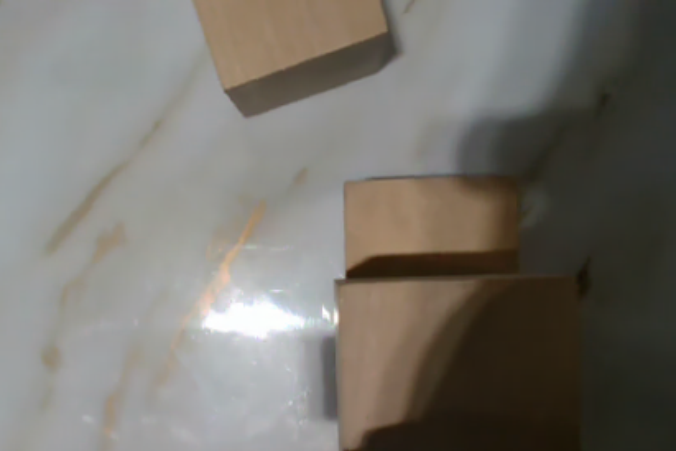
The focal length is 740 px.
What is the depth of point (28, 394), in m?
0.312
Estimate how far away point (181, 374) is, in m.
0.309
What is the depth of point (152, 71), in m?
0.303
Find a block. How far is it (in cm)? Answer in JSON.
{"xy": [431, 224], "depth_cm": 24.3}
